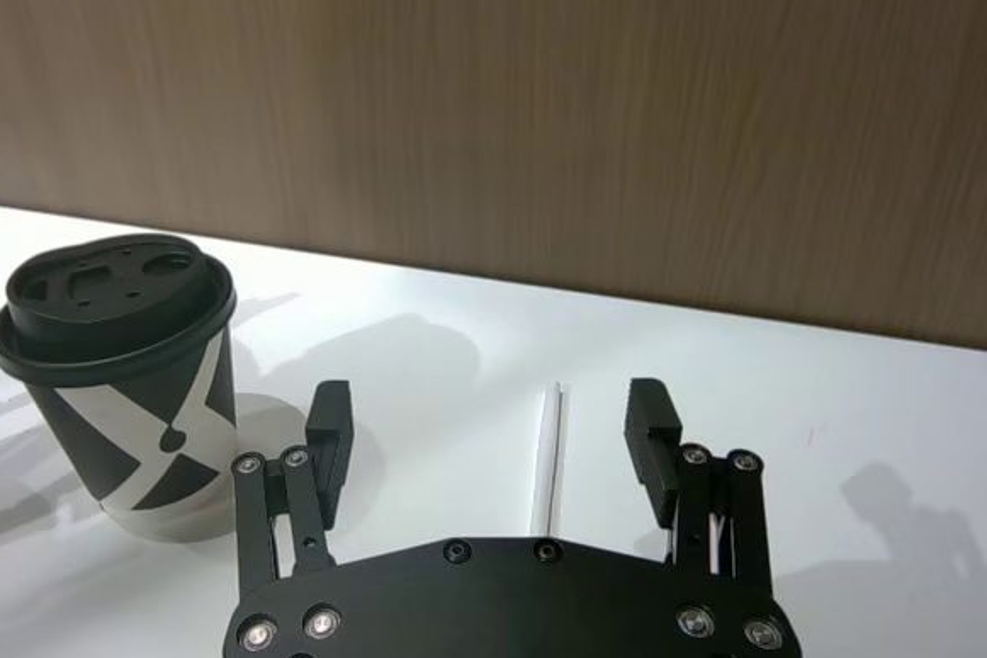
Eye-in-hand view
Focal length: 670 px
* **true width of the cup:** 7.9 cm
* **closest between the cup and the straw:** the cup
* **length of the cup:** 12.0 cm
